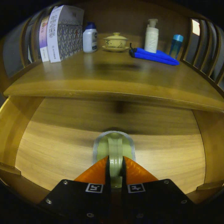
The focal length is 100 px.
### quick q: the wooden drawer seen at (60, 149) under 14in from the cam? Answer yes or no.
Yes.

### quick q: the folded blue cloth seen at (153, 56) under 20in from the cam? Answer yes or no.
Yes.

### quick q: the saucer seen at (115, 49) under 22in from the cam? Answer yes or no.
Yes.

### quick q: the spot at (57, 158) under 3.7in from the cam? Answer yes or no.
No.

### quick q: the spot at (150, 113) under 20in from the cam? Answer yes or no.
Yes.

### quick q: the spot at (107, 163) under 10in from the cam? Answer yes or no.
Yes.

